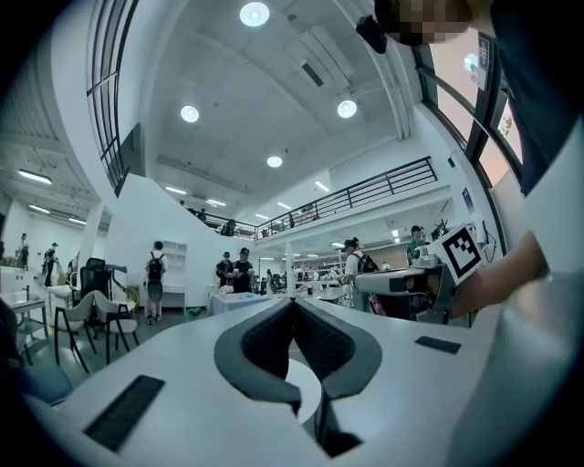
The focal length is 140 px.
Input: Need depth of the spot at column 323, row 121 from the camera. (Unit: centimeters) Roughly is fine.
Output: About 434 cm
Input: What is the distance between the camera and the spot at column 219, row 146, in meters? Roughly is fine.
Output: About 5.01 m
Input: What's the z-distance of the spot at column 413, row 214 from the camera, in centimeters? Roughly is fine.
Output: About 353 cm
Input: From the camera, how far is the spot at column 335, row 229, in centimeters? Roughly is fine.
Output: About 463 cm
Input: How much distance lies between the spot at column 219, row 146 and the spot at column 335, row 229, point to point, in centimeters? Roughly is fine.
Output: About 584 cm
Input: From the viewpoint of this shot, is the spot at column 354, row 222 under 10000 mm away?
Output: Yes
